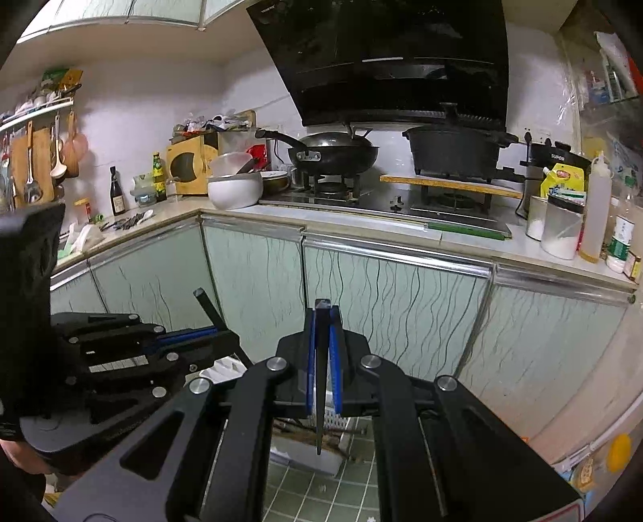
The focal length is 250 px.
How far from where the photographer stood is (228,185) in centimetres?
69.6

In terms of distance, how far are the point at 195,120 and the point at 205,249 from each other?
0.674m

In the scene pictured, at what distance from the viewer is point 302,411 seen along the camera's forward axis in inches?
2.57

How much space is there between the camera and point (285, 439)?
260 millimetres

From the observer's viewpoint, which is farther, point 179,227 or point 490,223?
point 179,227

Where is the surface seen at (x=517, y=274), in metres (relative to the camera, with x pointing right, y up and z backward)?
(0.379, -0.034, -0.359)

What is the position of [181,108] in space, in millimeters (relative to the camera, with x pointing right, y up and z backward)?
(-797, 859, -1075)

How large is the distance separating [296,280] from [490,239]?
505 mm

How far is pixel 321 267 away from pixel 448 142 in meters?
0.476

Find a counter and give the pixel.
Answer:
(362, 225)

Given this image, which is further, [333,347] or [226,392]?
[333,347]

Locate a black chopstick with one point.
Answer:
[322,406]

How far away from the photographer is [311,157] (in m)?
0.710

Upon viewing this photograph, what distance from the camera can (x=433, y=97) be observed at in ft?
2.280

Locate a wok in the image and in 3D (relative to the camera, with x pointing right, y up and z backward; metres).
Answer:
(334, 155), at (0.046, 0.307, -0.702)

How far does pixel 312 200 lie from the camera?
0.723 meters

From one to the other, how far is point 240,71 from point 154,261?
49.60 inches

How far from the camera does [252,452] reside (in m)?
0.044

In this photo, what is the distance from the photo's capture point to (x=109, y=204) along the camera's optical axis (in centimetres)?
87.7

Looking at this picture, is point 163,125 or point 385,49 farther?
point 163,125

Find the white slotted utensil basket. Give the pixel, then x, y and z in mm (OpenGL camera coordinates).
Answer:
(306, 456), at (-19, -294, -276)
